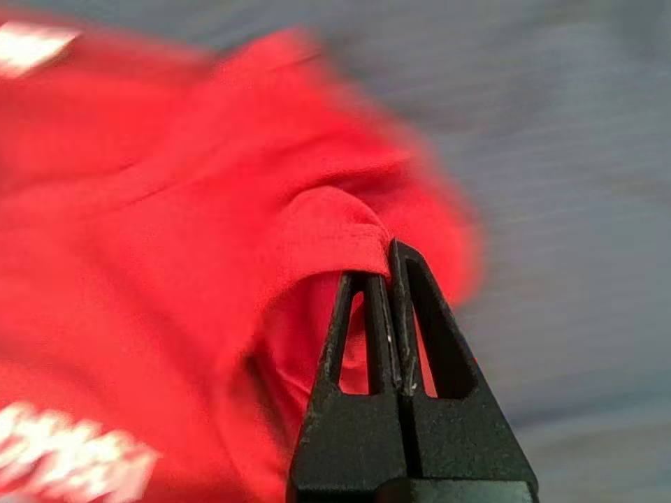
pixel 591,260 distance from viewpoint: 19 centimeters.
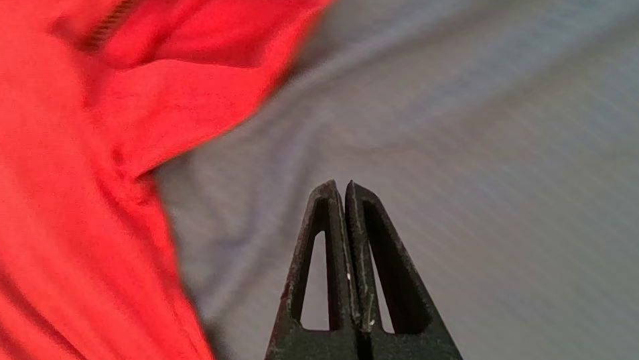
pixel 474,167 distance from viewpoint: 22 centimeters.
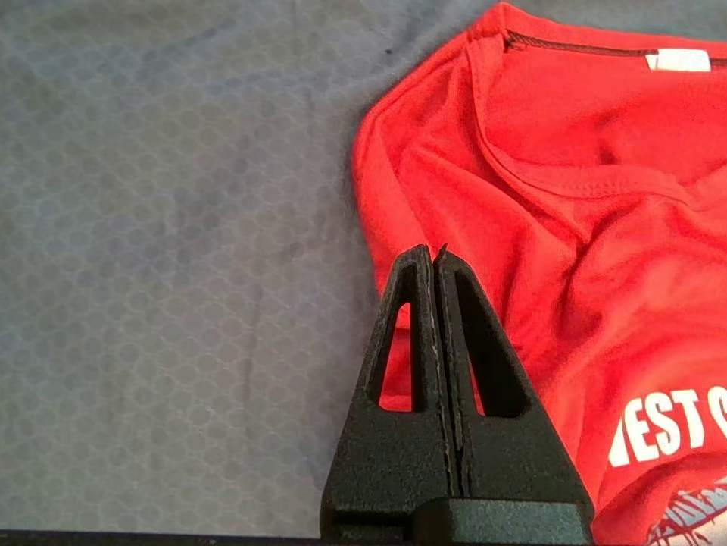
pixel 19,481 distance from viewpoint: 17 centimeters.
